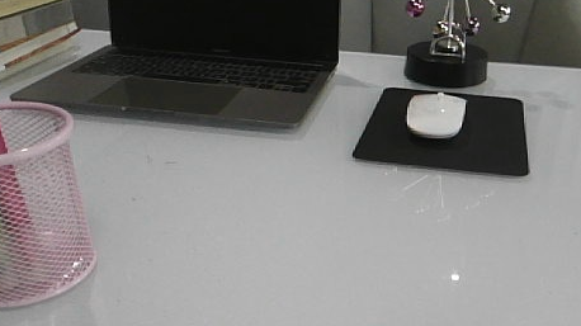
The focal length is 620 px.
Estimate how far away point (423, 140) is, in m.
0.618
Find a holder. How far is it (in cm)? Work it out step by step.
Location: (38, 251)
Edges: (38, 104), (38, 301)
Apparent size = 301 − 104 = 197 px
Real size ≈ 12.3 cm
Depth = focal length × real size / apparent size = 620 × 12.3 / 197 = 38.7 cm
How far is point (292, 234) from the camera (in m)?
0.461
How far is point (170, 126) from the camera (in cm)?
62.1
